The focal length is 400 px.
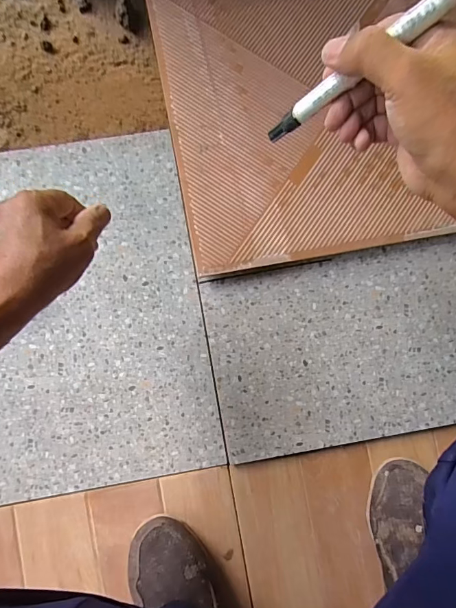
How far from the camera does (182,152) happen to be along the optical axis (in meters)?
0.608

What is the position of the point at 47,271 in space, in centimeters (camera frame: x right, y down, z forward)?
(-13.7, -2.1, 31.7)

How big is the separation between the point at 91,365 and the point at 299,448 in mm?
313

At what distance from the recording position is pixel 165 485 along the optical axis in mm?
517

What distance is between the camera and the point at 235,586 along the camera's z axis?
486 mm

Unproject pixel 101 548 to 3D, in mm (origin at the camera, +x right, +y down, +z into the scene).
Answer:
(-173, 333, 494)

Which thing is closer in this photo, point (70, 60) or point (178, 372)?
point (178, 372)

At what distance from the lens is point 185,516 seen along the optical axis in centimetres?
50.6

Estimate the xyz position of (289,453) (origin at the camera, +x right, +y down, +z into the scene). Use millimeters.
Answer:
(85, 209, 519)

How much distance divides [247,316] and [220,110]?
30.1 cm

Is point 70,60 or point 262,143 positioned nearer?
point 262,143

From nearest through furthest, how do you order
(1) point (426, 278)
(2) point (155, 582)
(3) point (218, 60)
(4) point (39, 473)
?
1. (2) point (155, 582)
2. (4) point (39, 473)
3. (1) point (426, 278)
4. (3) point (218, 60)

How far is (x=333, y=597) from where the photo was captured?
47.9cm

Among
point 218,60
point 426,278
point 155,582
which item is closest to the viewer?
point 155,582

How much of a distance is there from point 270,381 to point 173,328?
0.157 metres

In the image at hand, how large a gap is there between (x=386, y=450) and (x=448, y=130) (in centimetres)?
41.1

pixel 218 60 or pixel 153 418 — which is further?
pixel 218 60

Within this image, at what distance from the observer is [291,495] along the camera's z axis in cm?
51.4

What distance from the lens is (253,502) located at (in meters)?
0.512

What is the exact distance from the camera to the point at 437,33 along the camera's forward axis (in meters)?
0.288

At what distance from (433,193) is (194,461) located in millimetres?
423

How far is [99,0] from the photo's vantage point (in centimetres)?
71.4

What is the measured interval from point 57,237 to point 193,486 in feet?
1.206
